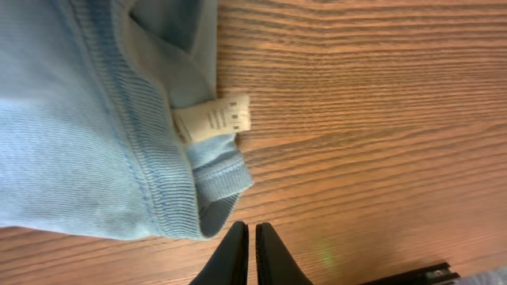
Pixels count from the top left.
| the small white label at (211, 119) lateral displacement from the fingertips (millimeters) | left 19 |
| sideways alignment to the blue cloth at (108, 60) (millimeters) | left 55 |
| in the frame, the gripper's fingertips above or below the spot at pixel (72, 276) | above |
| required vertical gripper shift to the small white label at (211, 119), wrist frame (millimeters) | up 29 |
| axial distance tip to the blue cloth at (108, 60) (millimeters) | 30 |
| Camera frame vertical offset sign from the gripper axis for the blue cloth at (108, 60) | up |
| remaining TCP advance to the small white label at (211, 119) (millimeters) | 47 |
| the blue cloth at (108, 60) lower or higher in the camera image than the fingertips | higher |
